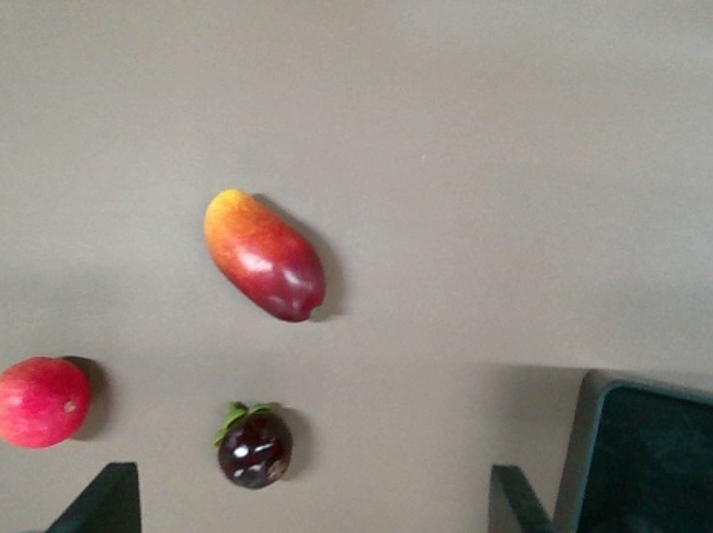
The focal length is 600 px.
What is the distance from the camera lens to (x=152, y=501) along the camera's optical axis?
525mm

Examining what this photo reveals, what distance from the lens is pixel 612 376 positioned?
44.1 centimetres

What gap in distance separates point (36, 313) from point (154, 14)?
29.3 cm

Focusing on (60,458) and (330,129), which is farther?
(60,458)

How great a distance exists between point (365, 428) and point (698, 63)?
374 mm

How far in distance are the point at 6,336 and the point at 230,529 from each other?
0.912 ft

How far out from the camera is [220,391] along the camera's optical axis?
51.1cm

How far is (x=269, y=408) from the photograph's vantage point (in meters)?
0.493

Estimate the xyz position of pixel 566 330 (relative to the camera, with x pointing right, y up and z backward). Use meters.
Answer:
(0.160, -0.049, -0.453)

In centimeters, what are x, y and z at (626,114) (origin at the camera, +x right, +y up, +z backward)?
(20.1, 11.4, -44.3)

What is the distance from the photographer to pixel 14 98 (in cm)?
55.2

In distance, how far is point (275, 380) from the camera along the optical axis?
1.641 ft

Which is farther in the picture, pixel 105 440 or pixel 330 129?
pixel 105 440

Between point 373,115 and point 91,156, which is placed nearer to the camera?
point 373,115

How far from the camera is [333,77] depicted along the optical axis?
489 mm

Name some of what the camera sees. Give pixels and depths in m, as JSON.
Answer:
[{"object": "dark fruit", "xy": [253, 449], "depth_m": 0.451}]

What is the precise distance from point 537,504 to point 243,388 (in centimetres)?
40.5

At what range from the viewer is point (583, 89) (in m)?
0.449
